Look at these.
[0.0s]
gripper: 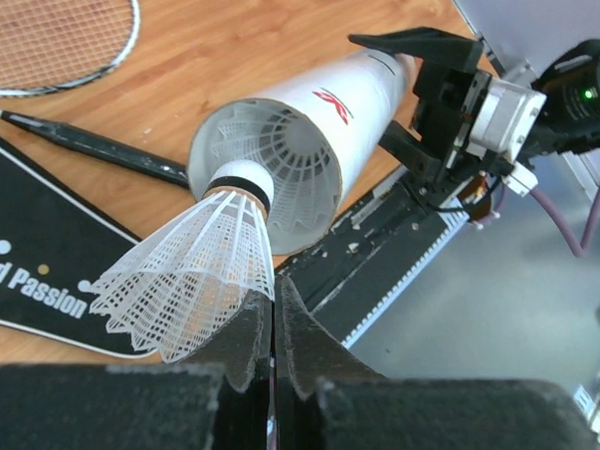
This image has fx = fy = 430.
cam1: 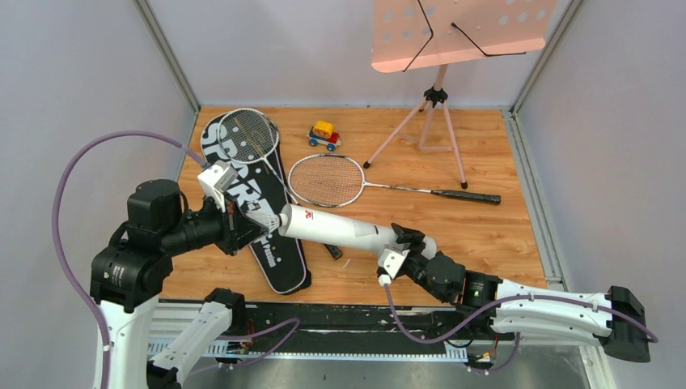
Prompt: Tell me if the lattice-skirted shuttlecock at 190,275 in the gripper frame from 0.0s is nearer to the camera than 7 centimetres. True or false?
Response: false

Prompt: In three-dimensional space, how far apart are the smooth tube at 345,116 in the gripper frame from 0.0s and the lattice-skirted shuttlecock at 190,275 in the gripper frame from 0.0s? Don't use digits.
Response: ten centimetres

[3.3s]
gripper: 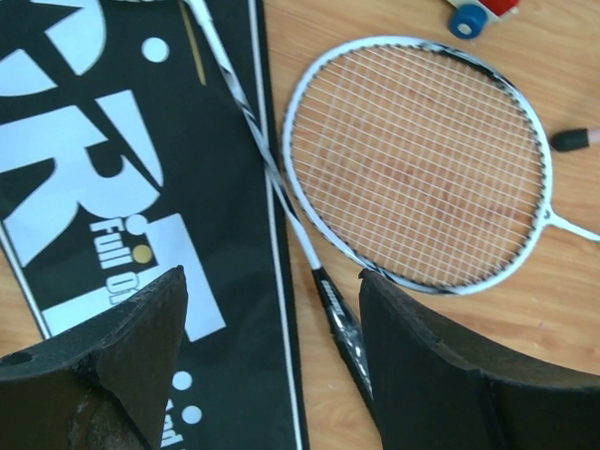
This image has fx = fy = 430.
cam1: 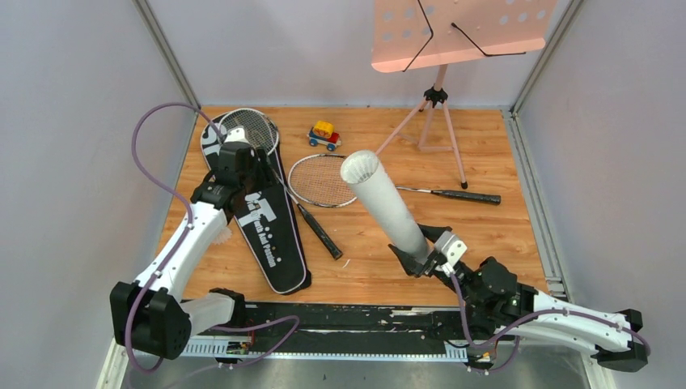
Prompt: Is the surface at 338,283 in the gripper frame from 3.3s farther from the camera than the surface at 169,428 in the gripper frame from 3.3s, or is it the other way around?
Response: the surface at 338,283 in the gripper frame from 3.3s

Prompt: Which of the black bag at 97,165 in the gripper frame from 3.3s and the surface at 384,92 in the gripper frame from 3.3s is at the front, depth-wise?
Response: the black bag at 97,165 in the gripper frame from 3.3s

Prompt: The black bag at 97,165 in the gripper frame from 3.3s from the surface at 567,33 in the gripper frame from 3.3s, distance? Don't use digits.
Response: forty-two centimetres

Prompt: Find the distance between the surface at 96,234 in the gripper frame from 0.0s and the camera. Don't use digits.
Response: forty centimetres

